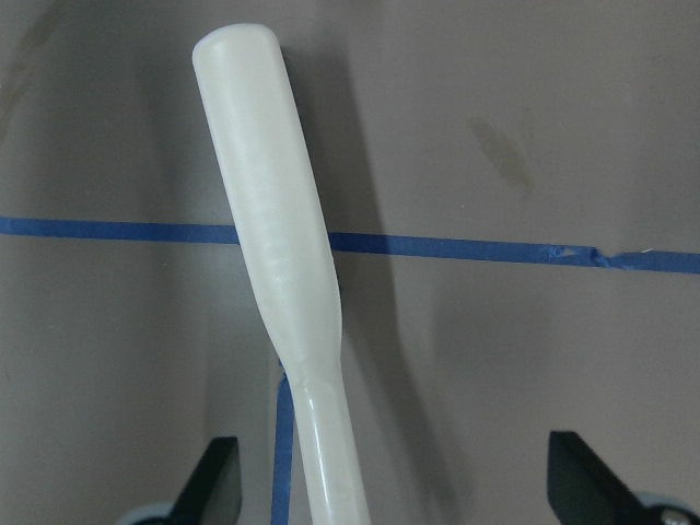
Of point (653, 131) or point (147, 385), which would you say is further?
point (147, 385)

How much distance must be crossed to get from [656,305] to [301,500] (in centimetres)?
21.3

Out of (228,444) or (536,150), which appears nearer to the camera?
(228,444)

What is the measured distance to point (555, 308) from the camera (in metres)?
0.256

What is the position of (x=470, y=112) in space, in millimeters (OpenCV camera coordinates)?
(57, -73, 251)

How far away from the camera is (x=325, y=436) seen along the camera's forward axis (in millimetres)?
216

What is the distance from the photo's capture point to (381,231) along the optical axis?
26.3cm

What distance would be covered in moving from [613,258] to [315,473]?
0.572 ft

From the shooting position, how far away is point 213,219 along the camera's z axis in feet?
0.900

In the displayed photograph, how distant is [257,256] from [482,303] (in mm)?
118

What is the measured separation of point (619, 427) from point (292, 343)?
6.85 inches

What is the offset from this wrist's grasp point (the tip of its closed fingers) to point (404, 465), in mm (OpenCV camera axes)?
(15, 51, 113)

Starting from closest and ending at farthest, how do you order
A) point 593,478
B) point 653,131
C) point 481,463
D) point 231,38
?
point 593,478 < point 231,38 < point 653,131 < point 481,463

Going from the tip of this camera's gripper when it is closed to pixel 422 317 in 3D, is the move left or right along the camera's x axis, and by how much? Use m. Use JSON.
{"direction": "right", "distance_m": 0.024}

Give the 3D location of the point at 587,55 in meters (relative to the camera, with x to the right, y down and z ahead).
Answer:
(0.111, -0.098, 0.242)

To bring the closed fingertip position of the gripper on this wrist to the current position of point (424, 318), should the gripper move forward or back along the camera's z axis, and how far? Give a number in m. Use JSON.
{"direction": "forward", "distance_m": 0.105}

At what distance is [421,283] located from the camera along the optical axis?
0.263m

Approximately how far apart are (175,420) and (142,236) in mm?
106

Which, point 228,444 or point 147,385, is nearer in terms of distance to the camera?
point 228,444

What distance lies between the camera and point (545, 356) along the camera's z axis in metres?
0.258

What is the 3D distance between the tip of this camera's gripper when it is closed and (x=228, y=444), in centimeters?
5.2

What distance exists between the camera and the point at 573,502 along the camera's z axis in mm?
129

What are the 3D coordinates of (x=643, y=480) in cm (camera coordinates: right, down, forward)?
(14.7, 11.4, 25.8)

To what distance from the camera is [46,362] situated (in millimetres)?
296

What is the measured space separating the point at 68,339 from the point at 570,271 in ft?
0.918

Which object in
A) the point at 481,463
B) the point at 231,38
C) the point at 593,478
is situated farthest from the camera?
the point at 481,463

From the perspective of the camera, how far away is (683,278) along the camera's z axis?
0.808 ft
